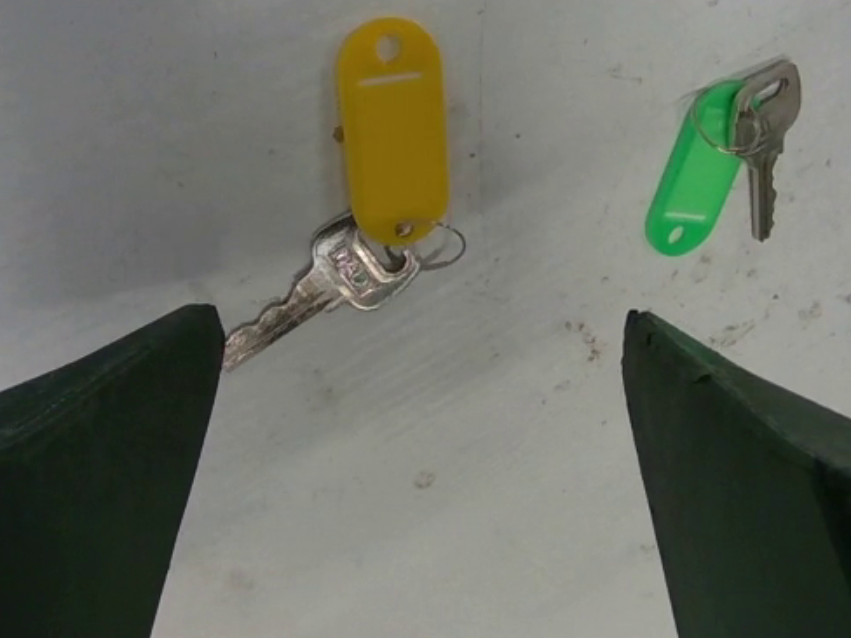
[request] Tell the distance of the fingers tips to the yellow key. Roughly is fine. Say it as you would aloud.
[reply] Forty-eight millimetres.
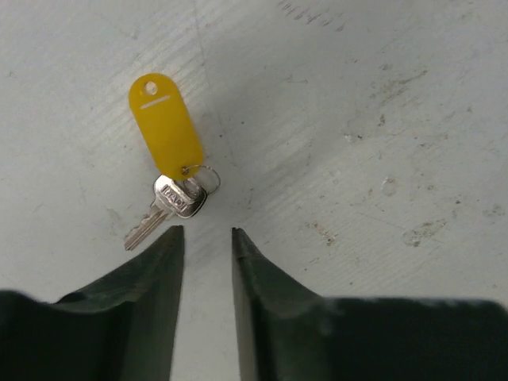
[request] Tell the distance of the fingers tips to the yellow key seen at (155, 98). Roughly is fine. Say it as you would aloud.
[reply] Sixty-four millimetres.
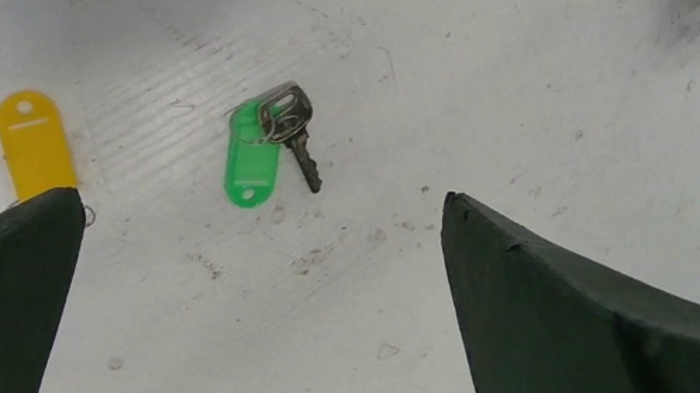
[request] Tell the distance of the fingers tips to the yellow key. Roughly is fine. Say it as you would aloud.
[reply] One hundred seventeen millimetres.
